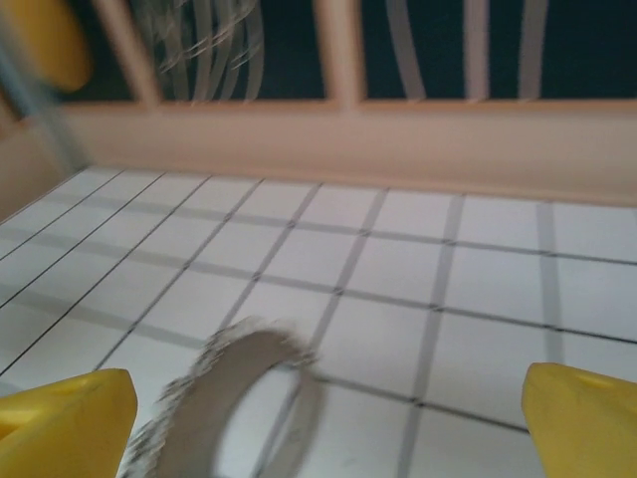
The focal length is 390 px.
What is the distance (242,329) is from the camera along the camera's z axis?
15.55 inches

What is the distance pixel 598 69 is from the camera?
0.407m

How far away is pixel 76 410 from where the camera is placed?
0.074 metres

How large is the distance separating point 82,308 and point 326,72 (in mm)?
420

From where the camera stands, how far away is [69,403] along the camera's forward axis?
7.3 cm

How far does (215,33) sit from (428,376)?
51.4cm

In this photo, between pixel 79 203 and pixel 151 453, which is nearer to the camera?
pixel 151 453

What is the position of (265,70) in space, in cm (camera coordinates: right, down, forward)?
(-7.4, -24.2, 54.8)

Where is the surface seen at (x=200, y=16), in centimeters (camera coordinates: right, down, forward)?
(-16.1, -31.1, 53.5)

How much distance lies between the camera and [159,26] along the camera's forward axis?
56.7cm

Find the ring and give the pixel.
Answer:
(199, 373)

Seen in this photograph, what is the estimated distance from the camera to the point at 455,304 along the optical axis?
37.8 cm

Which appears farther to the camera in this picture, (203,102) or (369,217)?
(203,102)

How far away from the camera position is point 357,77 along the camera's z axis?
50.5cm

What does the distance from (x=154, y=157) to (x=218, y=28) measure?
303 mm

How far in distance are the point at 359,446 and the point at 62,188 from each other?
2.314ft

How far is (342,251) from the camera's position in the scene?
463 millimetres
